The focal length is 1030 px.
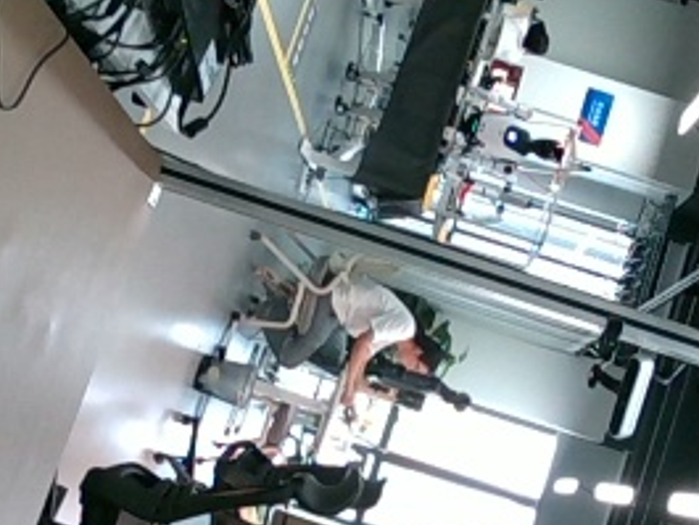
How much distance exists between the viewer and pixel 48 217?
1191mm

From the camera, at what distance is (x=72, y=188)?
1.24 meters

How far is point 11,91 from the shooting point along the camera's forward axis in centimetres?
101.9

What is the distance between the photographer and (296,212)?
5.090 feet

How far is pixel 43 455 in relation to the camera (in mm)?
1405

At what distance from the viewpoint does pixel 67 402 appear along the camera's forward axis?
1441 mm

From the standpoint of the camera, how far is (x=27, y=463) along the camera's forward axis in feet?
4.46

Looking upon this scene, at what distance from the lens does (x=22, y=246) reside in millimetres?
1142
